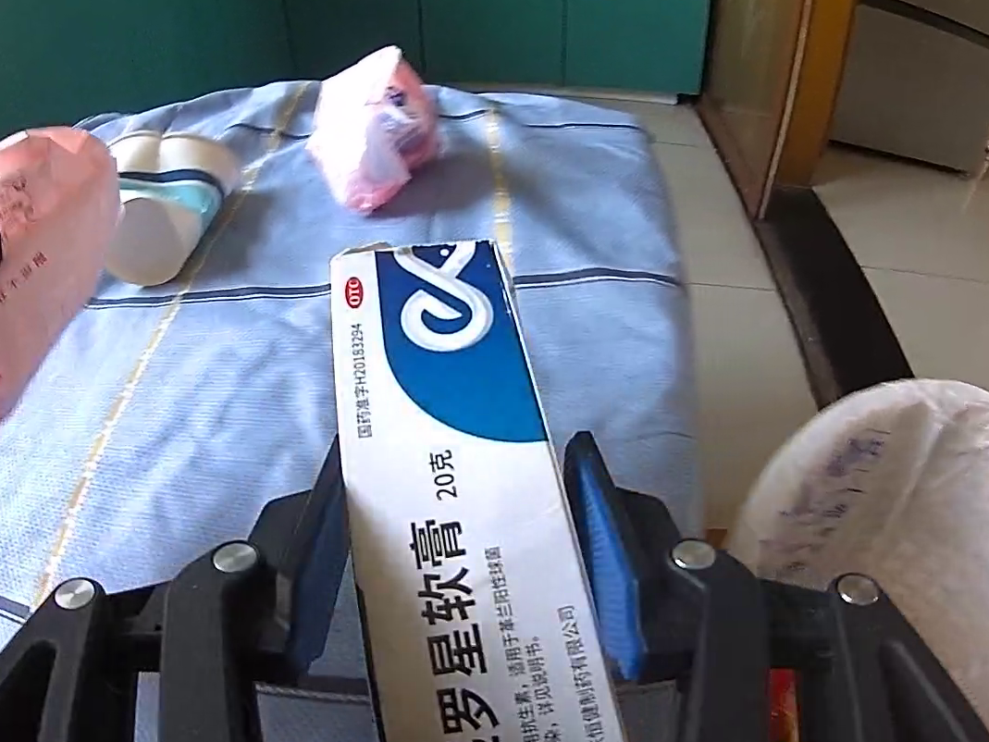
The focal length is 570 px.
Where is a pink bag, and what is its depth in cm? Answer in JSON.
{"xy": [375, 129], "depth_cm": 26.7}
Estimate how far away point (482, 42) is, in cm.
157.9
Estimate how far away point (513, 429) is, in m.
0.11
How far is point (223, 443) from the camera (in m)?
0.19
